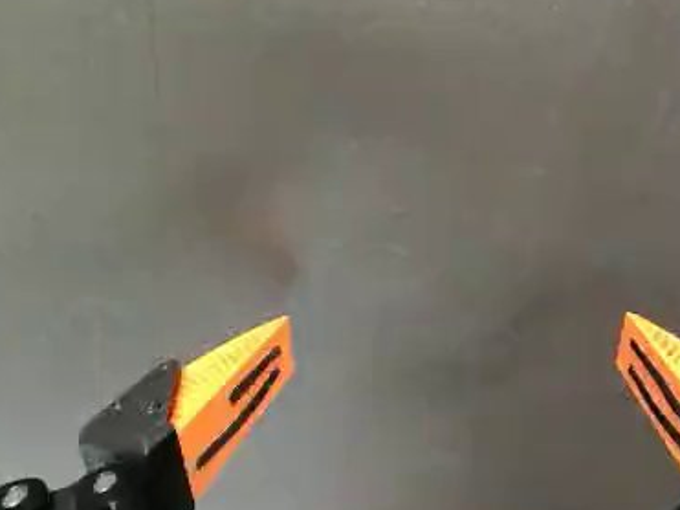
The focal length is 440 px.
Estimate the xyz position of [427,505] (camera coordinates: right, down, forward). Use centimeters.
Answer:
(6.3, 17.8, 31.6)

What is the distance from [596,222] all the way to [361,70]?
0.440 feet

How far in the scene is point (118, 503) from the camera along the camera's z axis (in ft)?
0.379

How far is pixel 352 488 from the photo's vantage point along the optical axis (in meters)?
0.304

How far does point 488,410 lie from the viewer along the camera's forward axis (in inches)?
10.42

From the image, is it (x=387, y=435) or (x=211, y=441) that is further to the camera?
(x=387, y=435)

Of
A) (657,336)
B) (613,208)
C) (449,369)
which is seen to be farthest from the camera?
(449,369)

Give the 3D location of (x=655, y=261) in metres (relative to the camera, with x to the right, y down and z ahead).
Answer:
(0.166, 0.005, 0.202)

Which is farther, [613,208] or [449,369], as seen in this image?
[449,369]

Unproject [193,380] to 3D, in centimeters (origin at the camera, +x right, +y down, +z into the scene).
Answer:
(-4.3, 3.8, 15.0)

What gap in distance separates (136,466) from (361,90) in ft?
0.421

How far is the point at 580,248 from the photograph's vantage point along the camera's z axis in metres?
0.202

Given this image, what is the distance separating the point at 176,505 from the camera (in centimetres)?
13.4

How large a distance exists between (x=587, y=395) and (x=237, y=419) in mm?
210

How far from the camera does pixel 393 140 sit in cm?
17.2

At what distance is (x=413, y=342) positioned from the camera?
0.238 m

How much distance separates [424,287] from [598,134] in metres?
0.110

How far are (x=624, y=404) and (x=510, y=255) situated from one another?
0.148m

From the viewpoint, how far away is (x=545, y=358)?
9.49 inches

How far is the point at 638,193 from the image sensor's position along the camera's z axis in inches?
7.21

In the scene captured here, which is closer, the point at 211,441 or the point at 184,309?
the point at 211,441

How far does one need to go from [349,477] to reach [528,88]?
0.260 meters

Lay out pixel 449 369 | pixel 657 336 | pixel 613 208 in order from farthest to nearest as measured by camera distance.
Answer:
pixel 449 369
pixel 613 208
pixel 657 336
